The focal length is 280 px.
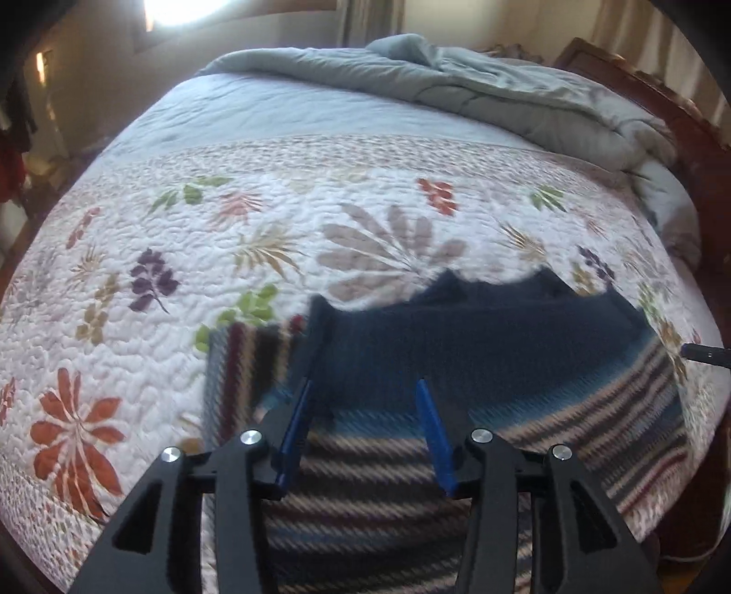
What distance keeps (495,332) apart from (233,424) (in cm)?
20.1

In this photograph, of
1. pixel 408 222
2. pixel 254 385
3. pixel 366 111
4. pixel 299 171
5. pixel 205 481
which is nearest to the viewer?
pixel 205 481

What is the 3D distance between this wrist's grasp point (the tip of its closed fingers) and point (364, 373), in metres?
0.054

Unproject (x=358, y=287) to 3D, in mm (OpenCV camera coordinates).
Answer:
(-6, -22, 259)

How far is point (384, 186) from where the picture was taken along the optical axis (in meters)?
0.368

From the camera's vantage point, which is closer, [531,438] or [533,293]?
[531,438]

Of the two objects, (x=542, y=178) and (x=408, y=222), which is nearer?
(x=408, y=222)

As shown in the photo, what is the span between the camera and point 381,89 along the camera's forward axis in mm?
653

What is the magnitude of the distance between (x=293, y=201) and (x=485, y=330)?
273mm

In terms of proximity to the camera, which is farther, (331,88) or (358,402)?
(331,88)

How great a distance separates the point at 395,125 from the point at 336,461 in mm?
640

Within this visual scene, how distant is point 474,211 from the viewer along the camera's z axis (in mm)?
357

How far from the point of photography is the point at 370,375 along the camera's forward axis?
0.184 metres

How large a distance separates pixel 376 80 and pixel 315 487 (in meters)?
0.939

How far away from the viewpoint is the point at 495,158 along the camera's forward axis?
468 millimetres

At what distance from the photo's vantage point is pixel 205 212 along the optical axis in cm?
30.9

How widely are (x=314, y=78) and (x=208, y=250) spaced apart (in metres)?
0.837

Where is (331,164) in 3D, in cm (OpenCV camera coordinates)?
(-5.3, -22.9, 39.7)

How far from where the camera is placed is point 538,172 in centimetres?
45.5

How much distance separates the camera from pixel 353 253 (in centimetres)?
28.2

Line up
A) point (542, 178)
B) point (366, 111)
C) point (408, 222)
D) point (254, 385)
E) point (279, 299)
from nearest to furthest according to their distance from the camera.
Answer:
point (254, 385)
point (279, 299)
point (408, 222)
point (542, 178)
point (366, 111)

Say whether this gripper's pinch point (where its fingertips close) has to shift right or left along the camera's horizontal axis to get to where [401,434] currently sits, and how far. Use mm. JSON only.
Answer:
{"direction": "right", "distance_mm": 23}

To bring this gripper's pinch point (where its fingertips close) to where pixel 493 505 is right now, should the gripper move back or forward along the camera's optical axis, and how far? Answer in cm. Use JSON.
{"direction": "back", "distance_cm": 8.0}

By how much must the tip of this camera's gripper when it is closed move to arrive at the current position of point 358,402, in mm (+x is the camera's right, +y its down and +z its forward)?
(-4, 24, 43)

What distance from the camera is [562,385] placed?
17.4 centimetres

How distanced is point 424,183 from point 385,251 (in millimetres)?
178

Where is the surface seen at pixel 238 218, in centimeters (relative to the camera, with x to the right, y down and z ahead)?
(-15.6, -11.3, 30.7)
